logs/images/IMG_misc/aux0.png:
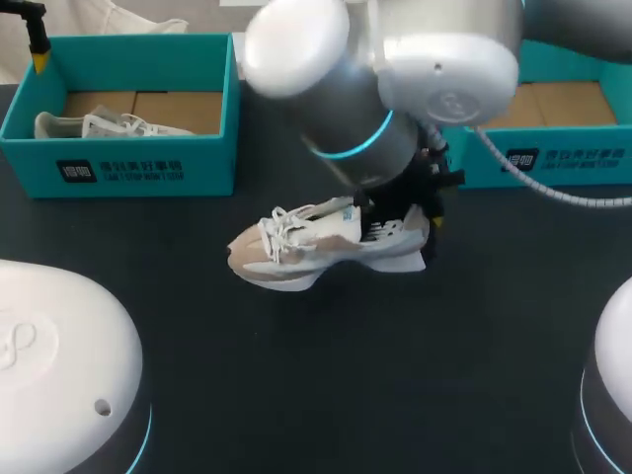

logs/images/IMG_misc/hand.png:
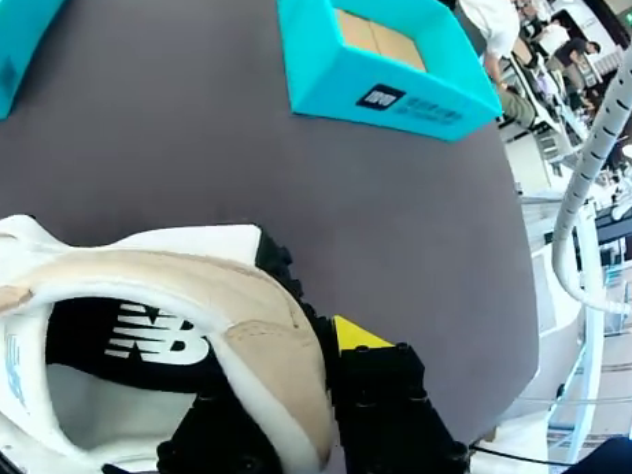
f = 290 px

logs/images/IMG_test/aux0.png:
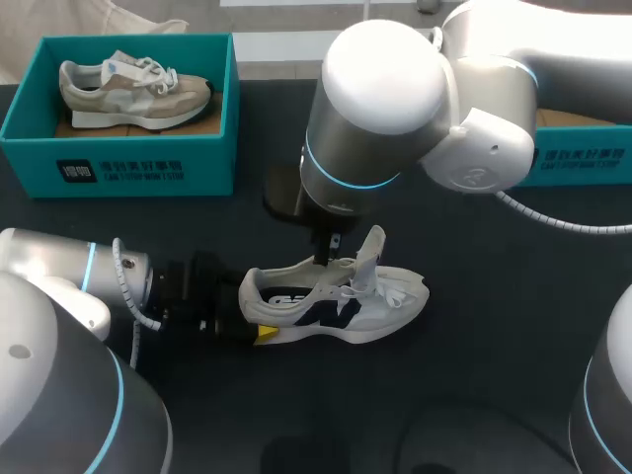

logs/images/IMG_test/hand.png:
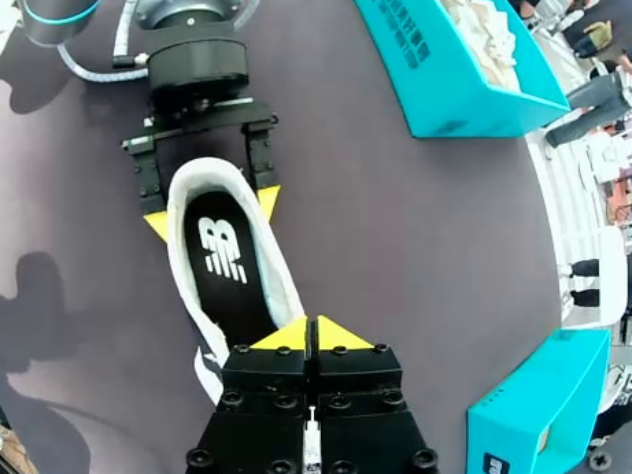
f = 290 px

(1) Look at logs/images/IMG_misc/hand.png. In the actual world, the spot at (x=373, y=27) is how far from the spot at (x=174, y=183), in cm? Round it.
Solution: 54 cm
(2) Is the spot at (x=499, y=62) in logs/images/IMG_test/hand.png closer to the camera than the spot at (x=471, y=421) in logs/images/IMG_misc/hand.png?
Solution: yes
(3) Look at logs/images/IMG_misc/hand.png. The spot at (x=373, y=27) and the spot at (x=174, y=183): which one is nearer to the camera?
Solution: the spot at (x=174, y=183)
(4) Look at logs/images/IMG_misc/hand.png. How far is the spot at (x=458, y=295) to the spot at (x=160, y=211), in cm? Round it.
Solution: 47 cm
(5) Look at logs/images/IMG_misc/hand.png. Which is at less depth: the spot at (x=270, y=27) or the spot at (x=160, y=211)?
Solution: the spot at (x=160, y=211)
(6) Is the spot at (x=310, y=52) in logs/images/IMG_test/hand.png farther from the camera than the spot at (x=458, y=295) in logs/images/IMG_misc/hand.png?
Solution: no
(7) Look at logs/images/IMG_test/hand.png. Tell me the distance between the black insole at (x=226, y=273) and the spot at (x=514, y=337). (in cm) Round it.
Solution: 46 cm
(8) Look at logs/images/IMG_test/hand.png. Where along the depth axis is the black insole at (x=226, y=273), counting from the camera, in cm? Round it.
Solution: 23 cm
